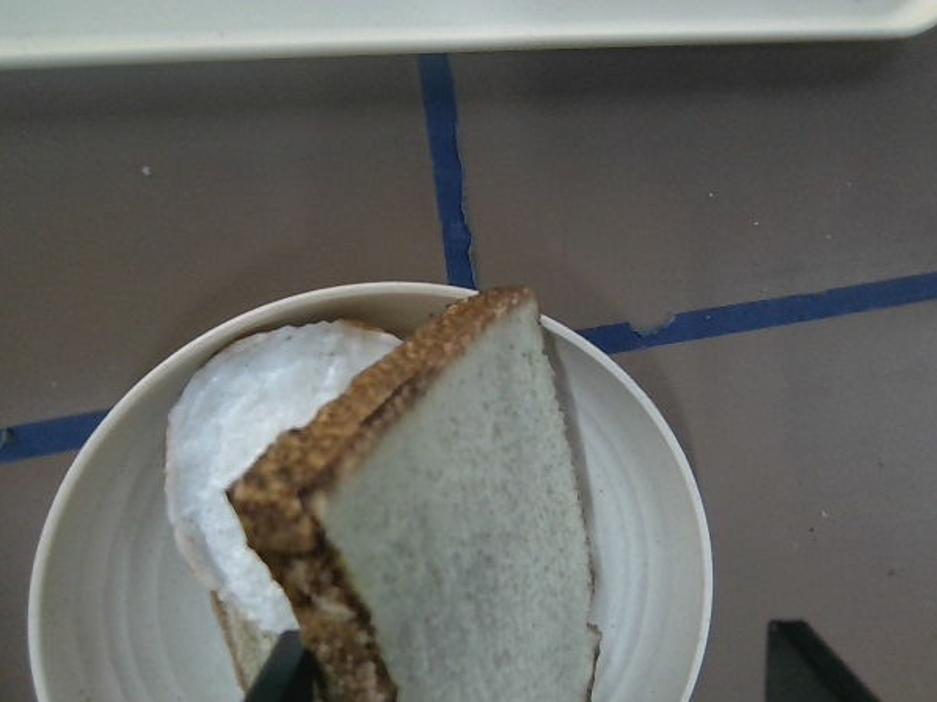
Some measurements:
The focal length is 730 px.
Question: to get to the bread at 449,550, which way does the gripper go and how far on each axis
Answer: Left by 20 mm; up by 23 mm; back by 4 mm.

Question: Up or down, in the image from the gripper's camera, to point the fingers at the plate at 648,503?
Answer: Up.

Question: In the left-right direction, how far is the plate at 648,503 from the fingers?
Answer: Right by 41 mm.

